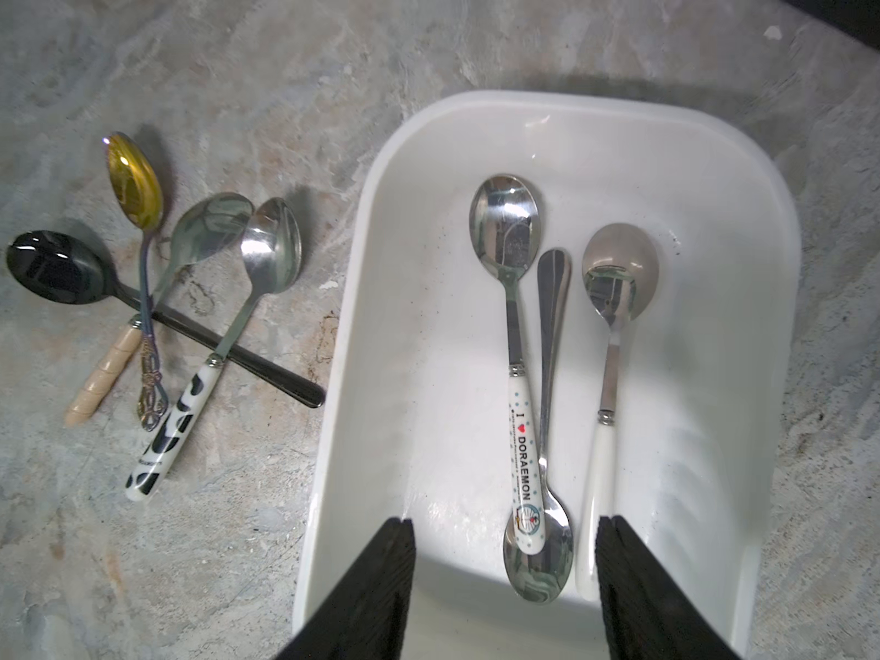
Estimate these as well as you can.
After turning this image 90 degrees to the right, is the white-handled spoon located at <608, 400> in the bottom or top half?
bottom
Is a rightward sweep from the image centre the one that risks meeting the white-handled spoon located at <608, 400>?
yes
